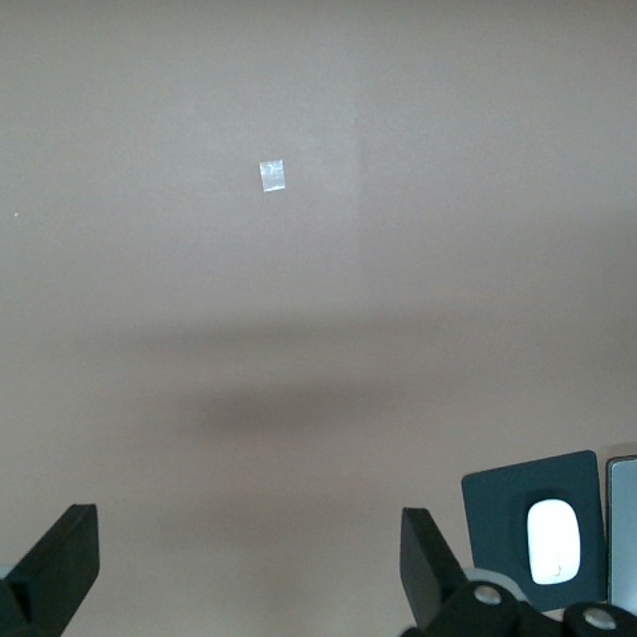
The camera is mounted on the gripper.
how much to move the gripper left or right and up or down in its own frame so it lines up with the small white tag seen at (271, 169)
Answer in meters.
Left 0.002 m, then up 0.191 m
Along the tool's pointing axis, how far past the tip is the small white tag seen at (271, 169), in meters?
About 0.395 m
